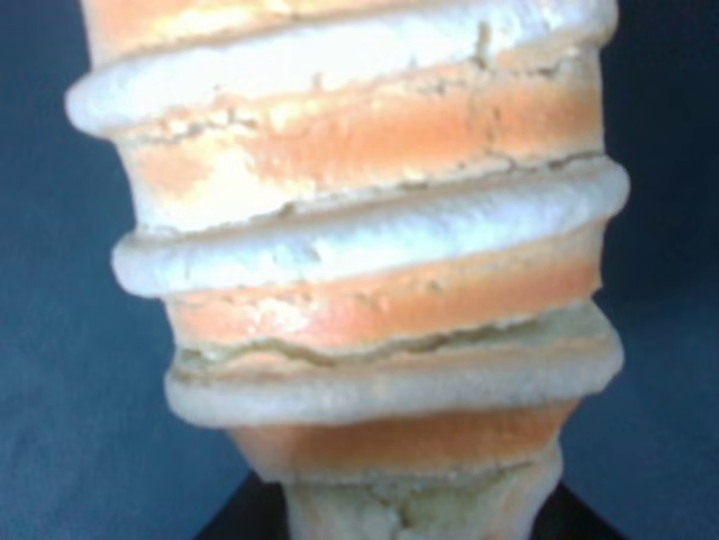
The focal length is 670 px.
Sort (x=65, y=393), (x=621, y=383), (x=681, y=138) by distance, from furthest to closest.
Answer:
(x=65, y=393) → (x=621, y=383) → (x=681, y=138)

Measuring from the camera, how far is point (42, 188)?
0.693 feet

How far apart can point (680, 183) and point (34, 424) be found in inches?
8.72

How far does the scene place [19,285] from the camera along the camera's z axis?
22.6cm

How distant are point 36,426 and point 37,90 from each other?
119mm

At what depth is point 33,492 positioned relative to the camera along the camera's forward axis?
255mm

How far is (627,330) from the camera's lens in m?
0.18

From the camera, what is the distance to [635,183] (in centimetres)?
16.4

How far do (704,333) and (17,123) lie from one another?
0.20 m

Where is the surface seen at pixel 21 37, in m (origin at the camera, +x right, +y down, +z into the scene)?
(-0.096, -0.068, 0.196)

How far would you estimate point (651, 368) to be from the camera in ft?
0.58

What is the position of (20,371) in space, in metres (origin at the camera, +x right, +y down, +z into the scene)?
(-0.117, 0.034, 0.238)

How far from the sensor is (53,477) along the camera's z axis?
0.819 ft

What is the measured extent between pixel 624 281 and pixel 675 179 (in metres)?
0.03

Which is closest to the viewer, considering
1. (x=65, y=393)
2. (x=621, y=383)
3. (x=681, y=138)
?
(x=681, y=138)

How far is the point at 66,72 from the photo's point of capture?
19.5 cm

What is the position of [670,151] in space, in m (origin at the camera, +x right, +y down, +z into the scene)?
(0.073, -0.029, 0.160)

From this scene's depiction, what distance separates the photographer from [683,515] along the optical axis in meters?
0.19

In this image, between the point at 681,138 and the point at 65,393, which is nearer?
the point at 681,138

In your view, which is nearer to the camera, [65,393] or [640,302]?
[640,302]

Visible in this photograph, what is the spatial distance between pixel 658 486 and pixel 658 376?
0.03 metres

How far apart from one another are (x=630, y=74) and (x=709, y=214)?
3.8 centimetres

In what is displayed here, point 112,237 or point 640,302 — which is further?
point 112,237
